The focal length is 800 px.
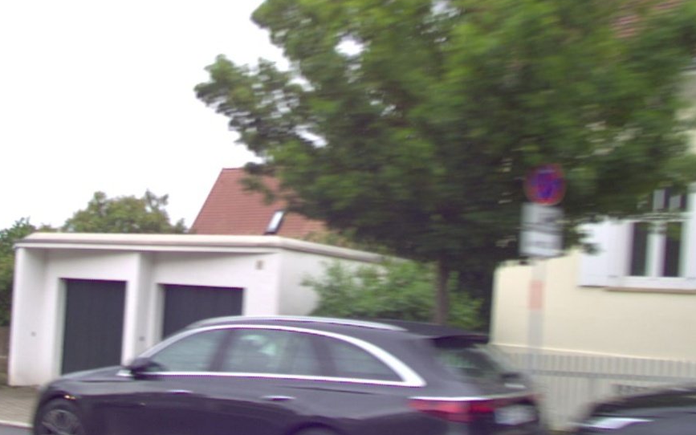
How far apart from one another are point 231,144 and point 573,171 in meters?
3.91

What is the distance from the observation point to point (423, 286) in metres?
14.5

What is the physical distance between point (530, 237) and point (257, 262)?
261 inches

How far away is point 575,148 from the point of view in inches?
300

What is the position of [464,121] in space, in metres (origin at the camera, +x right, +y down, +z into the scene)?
(0.99, -0.81, 7.41)

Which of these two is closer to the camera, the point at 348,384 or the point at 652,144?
the point at 348,384

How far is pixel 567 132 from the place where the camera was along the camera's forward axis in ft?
24.6

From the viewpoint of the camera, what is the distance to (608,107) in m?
7.93

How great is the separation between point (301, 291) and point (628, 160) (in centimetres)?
733

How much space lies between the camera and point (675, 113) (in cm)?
790

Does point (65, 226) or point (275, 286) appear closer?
point (275, 286)

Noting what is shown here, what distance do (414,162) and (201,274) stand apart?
7.57 metres

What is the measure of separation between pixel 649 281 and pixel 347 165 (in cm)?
625

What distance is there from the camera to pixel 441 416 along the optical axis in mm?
5160

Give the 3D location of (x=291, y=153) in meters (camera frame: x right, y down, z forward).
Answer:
(-0.61, -0.65, 8.58)

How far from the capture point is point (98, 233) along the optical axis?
1844 centimetres

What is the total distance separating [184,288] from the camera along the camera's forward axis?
1484 centimetres

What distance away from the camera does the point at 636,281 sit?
13.7 meters

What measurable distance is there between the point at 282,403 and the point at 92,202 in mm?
13898

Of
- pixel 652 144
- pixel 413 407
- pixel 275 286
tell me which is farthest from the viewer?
pixel 275 286

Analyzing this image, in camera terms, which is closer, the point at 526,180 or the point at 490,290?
the point at 526,180

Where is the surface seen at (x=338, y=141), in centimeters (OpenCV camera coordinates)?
(-12, -76, 855)

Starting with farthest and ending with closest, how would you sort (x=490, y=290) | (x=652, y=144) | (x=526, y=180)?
1. (x=490, y=290)
2. (x=526, y=180)
3. (x=652, y=144)
